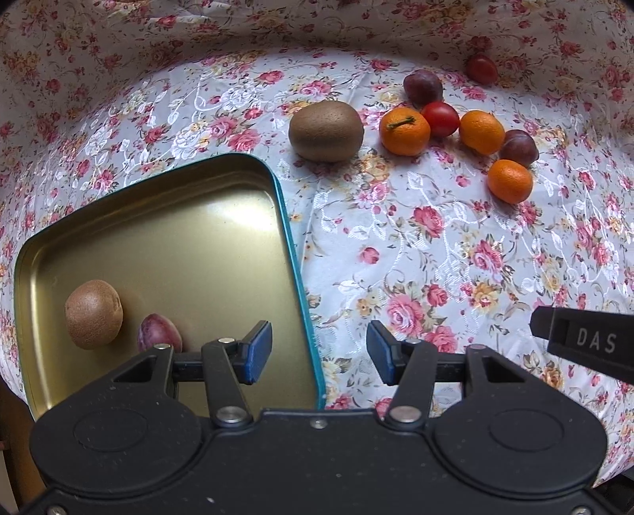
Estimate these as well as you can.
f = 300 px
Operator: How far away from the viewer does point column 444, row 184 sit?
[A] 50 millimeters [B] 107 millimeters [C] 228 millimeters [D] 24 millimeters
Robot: C
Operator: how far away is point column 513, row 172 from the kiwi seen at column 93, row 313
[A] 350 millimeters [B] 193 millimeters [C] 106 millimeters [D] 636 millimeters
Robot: A
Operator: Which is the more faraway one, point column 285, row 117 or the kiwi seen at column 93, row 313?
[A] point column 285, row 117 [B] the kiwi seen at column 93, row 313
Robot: A
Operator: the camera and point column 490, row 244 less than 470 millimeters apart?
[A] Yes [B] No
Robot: A
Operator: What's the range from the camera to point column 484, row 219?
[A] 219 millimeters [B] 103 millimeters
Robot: A
